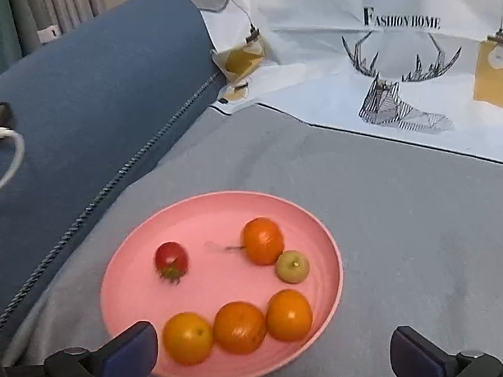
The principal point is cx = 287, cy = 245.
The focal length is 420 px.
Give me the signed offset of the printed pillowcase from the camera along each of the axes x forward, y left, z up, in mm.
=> [532, -288, 219]
